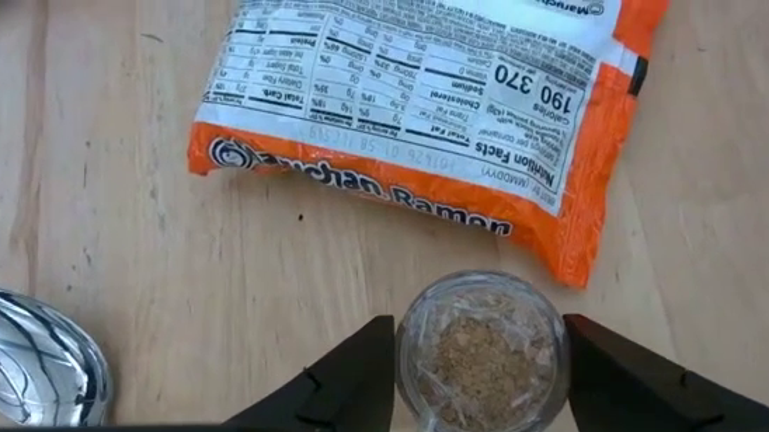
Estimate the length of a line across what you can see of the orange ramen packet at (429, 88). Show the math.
Real size ≈ 13.0 cm
Edge pixels: (228, 31), (622, 144)
Size in the image = √((622 - 228)² + (144 - 31)²) = 410 px
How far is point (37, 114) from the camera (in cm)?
19.9
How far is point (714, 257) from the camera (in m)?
0.141
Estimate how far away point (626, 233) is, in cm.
14.7
